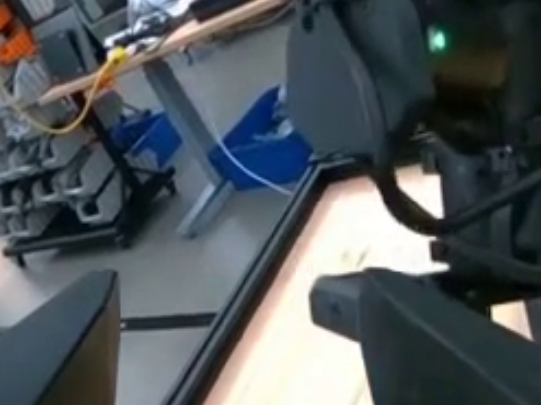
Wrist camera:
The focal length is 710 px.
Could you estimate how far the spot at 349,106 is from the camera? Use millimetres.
About 255 mm.

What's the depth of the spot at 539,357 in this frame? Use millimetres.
About 78 mm.

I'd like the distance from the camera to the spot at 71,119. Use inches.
About 112.0 in.

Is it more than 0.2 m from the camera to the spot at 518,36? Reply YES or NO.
YES.

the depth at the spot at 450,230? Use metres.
About 0.297 m.

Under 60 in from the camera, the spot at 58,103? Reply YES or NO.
NO.

